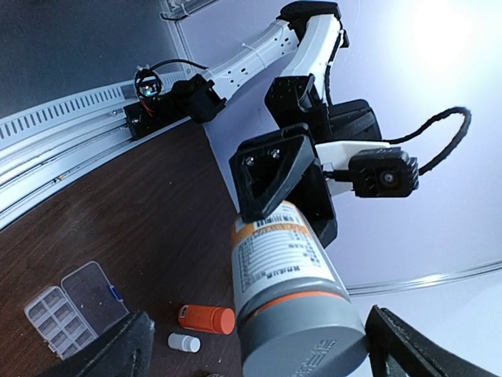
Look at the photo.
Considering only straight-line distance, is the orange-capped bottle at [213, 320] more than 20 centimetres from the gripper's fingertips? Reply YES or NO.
YES
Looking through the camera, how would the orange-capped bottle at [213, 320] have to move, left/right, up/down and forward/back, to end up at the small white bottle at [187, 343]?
left: 4.9 centimetres; down: 4.4 centimetres; back: 2.2 centimetres
